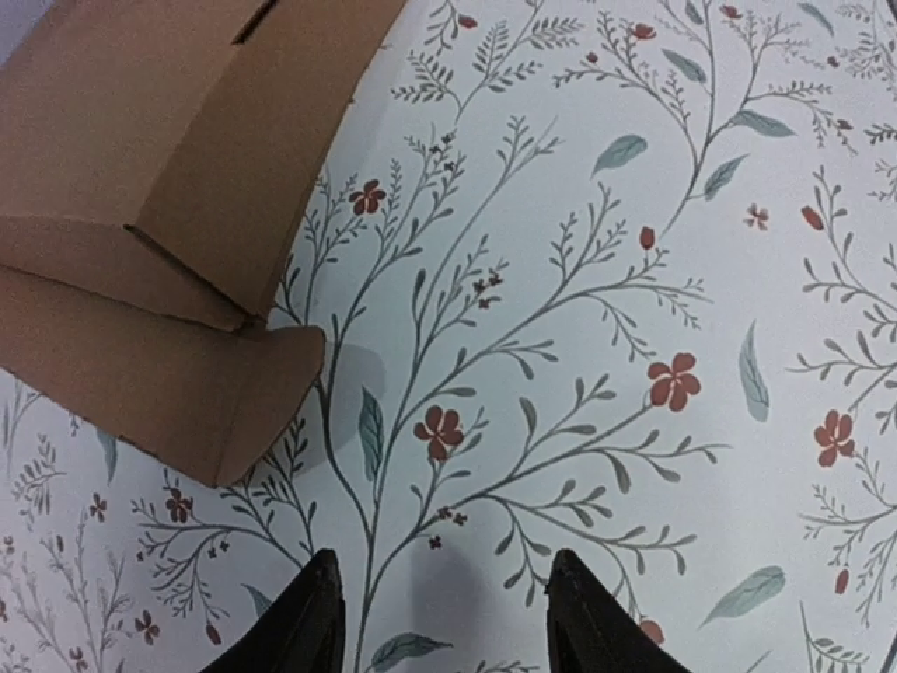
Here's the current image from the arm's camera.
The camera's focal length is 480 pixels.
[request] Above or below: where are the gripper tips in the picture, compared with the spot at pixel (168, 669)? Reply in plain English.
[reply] The gripper tips appear above the spot at pixel (168, 669) in the picture.
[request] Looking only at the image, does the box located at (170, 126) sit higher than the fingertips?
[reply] Yes.
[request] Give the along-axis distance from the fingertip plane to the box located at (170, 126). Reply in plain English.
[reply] 0.054 m or so.
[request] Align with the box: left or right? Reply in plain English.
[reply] I'm going with left.
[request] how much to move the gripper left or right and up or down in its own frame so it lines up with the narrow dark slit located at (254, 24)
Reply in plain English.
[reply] The sideways and vertical offset from the gripper's axis to the narrow dark slit located at (254, 24) is 0.057 m left and 0.121 m up.
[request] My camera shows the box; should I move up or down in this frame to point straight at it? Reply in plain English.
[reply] Up, as the camera sees it.
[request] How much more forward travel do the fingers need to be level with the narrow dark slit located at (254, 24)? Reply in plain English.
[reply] Approx. 0.080 m.
